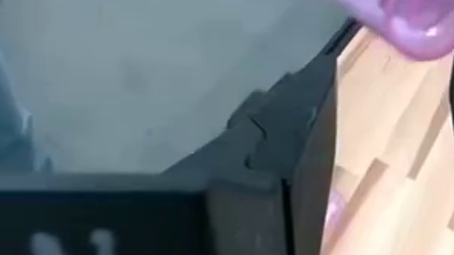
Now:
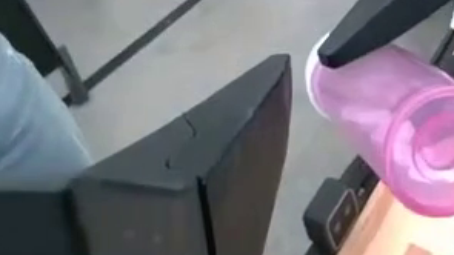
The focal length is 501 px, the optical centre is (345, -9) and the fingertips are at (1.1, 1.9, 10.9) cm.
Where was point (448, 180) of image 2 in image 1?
[429, 35]
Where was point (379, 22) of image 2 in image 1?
out of view
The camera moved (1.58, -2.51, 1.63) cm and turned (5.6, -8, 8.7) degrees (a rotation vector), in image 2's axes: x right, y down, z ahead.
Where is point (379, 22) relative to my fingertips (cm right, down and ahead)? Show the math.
Same point in image 1: out of view, so can't triangulate
Depth ≈ 12.1 cm
Right of the camera = (x − centre x) × depth ÷ focal length = (379 − 345) × 12.1 ÷ 501 = 0.8 cm
Down from the camera = (y − centre y) × depth ÷ focal length = (22 − (-9)) × 12.1 ÷ 501 = 0.7 cm
From the fingertips = (right, down, depth) − fingertips = (0.8, 0.7, 12.1) − (1.1, 1.9, 10.9) = (-0.3, -1.2, 1.2) cm
Between the fingers? maybe
